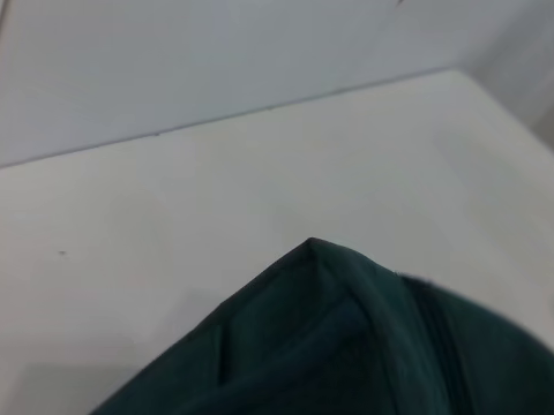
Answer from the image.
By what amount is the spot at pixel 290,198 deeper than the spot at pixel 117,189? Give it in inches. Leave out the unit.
3.5
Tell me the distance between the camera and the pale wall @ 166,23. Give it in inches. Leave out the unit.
16.1
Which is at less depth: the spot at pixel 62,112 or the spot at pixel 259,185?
spot at pixel 62,112
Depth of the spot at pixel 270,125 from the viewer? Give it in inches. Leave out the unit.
23.3
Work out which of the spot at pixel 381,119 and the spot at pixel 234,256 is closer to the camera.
spot at pixel 234,256
